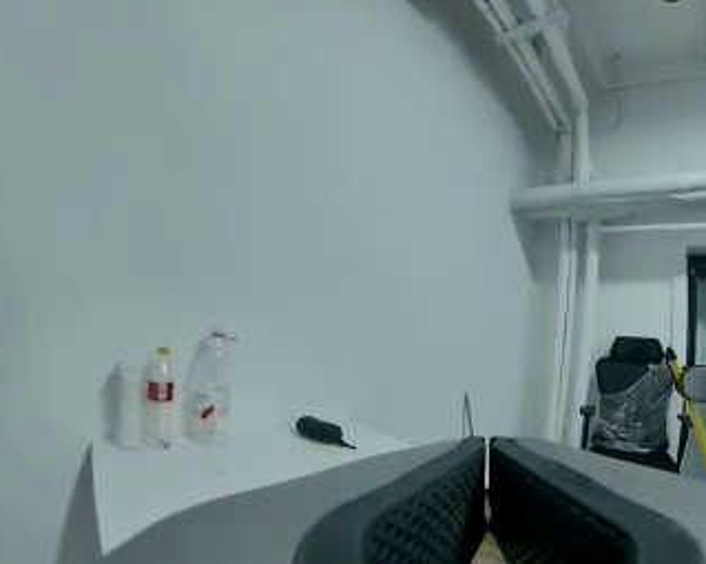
Prompt: What is the distance between the camera and point (507, 328) (feet)? Just the number.
Response: 7.0

Prompt: What is the distance between the camera and point (379, 217) (feet)? Just the number.
Response: 4.6

Prompt: What is the distance between the camera and point (596, 231) (feet)? Just the number.
Response: 6.4

